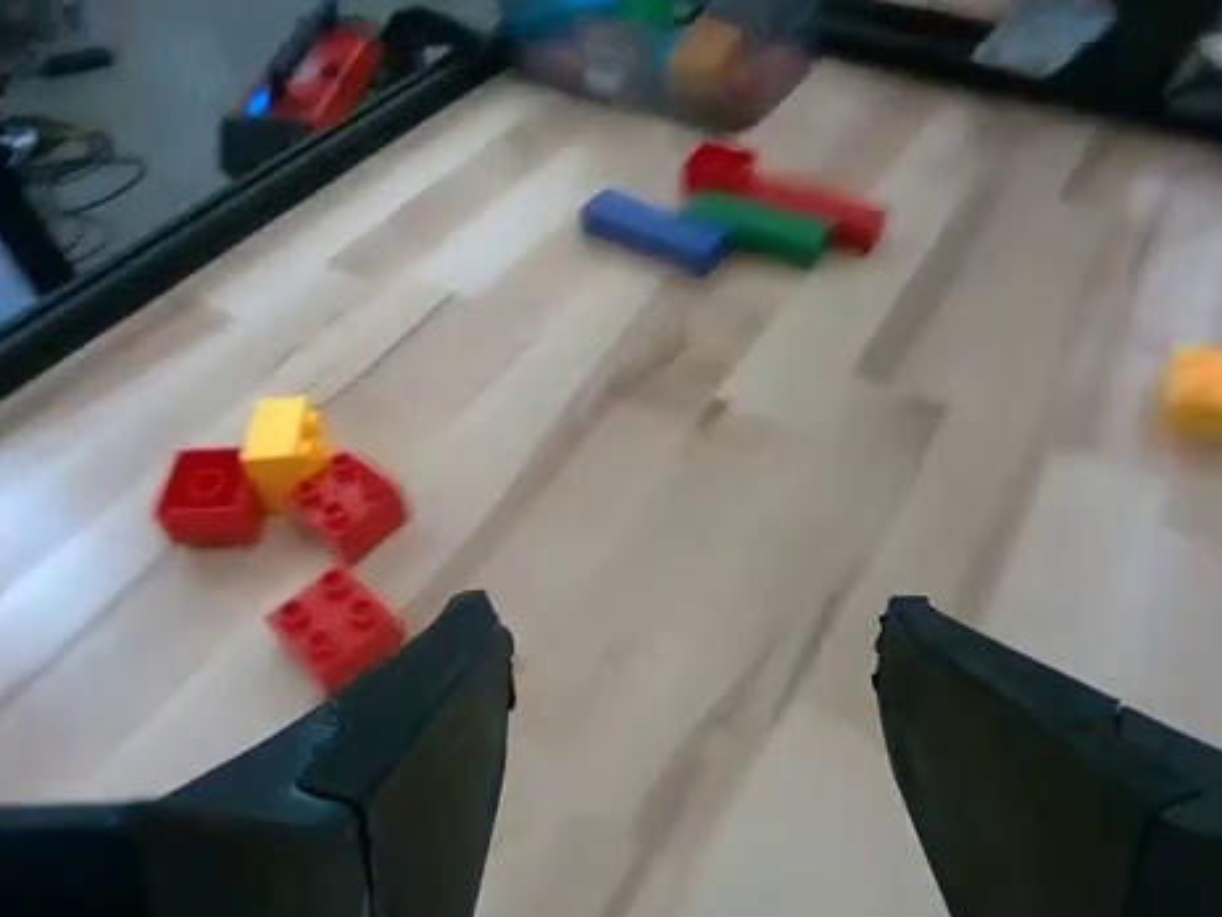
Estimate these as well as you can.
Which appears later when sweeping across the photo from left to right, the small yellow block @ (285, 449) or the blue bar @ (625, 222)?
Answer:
the blue bar
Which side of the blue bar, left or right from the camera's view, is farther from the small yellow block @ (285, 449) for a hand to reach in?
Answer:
right
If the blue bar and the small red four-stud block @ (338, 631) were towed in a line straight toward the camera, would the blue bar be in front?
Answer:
no
